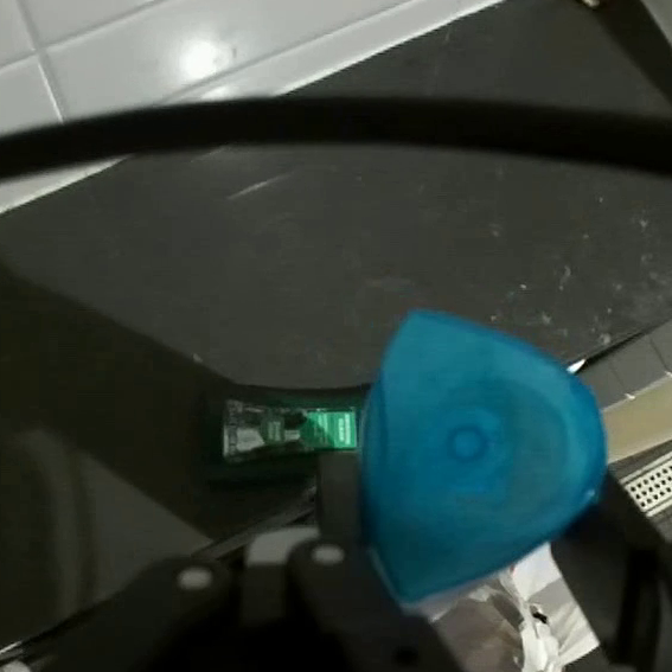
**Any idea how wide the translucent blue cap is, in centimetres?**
3.9

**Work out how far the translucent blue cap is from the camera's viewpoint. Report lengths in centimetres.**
15.1

